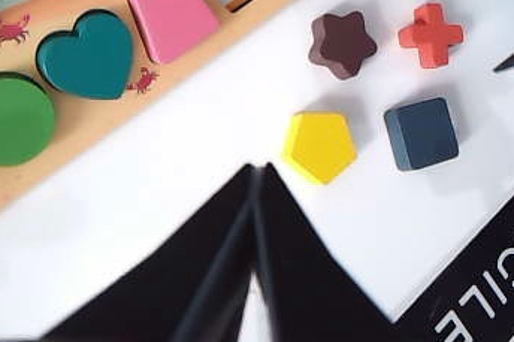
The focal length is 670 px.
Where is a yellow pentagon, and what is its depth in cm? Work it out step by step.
Pixel: (319, 151)
Endpoints: (319, 112), (319, 182)
Apparent span = 182 - 112 = 70 px
True span ≈ 3.3 cm
Distance = focal length * true span / apparent span = 670 * 3.3 / 70 = 31.6 cm
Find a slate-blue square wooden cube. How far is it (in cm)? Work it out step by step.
Pixel: (422, 133)
Endpoints: (413, 103), (430, 165)
Apparent span = sqrt((430 - 413)^2 + (165 - 103)^2) = 64 px
True span ≈ 3.2 cm
Distance = focal length * true span / apparent span = 670 * 3.2 / 64 = 33.5 cm
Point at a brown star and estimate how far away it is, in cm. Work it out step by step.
Pixel: (342, 47)
Endpoints: (326, 14), (353, 75)
Apparent span = sqrt((353 - 326)^2 + (75 - 14)^2) = 67 px
True span ≈ 3.3 cm
Distance = focal length * true span / apparent span = 670 * 3.3 / 67 = 33.0 cm
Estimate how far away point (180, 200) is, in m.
0.301
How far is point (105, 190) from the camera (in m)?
0.286
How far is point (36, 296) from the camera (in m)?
0.272
